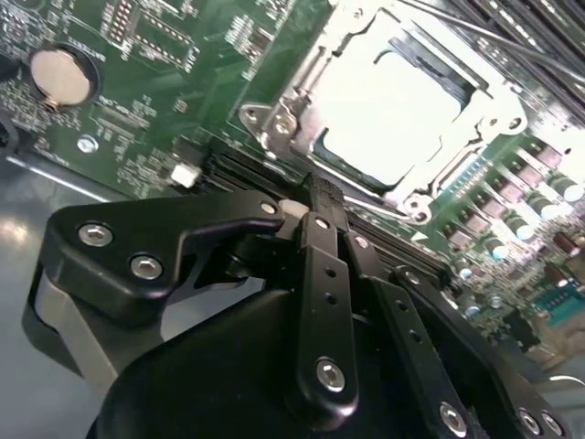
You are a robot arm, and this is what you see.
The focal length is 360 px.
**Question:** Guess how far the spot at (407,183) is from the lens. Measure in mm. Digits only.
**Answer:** 159

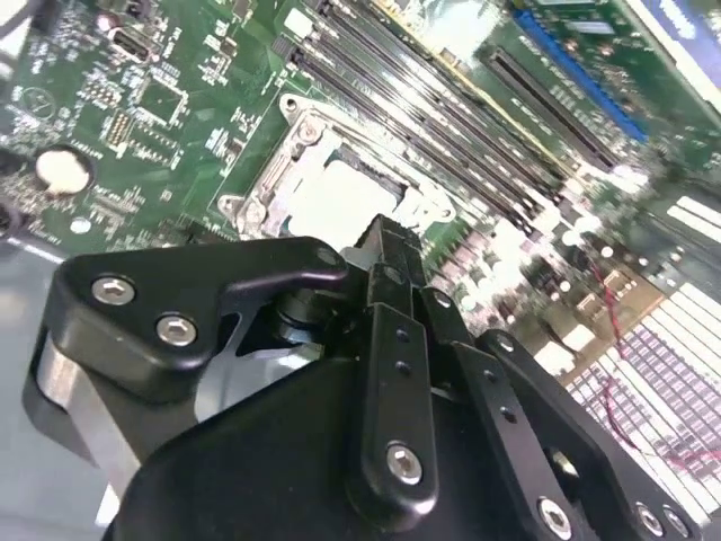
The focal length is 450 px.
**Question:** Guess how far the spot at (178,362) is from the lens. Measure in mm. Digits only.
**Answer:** 68

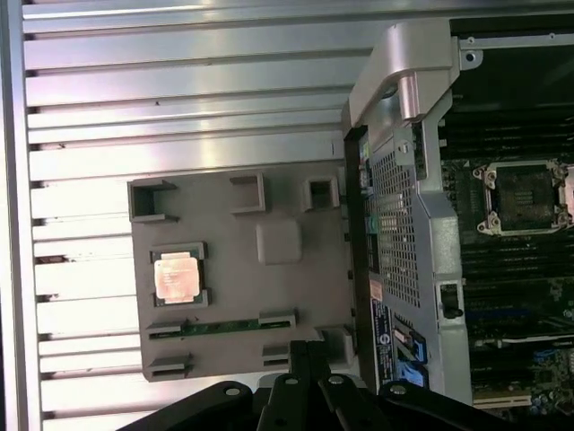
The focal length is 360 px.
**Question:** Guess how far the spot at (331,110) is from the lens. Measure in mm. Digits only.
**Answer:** 380

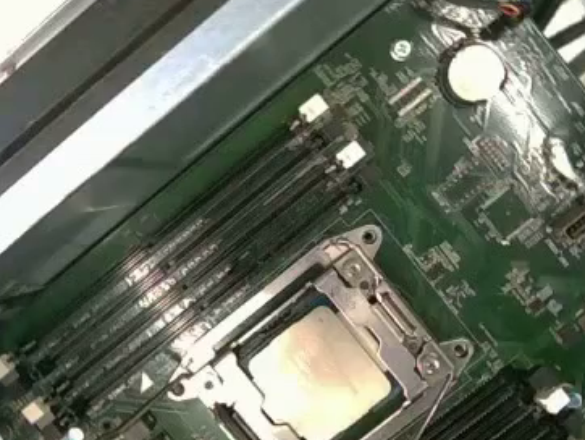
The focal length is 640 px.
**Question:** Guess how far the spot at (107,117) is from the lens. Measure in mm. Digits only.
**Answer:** 93

